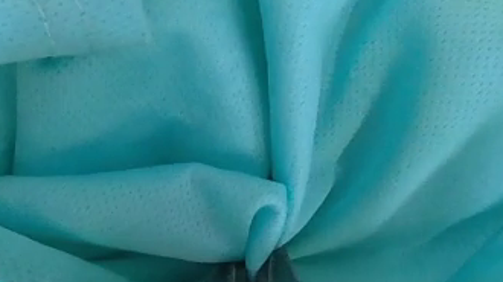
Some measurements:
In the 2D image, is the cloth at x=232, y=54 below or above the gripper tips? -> above
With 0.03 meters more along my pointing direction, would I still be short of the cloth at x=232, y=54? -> no
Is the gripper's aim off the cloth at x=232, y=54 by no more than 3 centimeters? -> no
